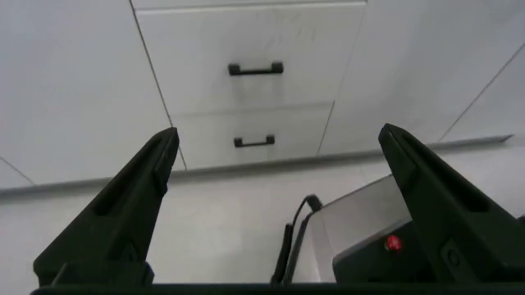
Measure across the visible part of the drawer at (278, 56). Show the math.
Real span ~ 36.2 cm
Endpoints: (152, 63), (349, 53)
Apparent span = sqrt((349 - 152)**2 + (63 - 53)**2) = 197 px
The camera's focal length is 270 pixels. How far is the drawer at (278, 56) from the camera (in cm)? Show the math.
Depth = focal length * real span / apparent span = 270 * 36.2 / 197 = 49.6 cm
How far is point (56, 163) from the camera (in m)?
0.63
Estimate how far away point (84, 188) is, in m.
0.76
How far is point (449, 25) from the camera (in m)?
0.51
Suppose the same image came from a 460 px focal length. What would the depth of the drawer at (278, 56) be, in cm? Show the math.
Depth = focal length * real span / apparent span = 460 * 36.2 / 197 = 84.5 cm
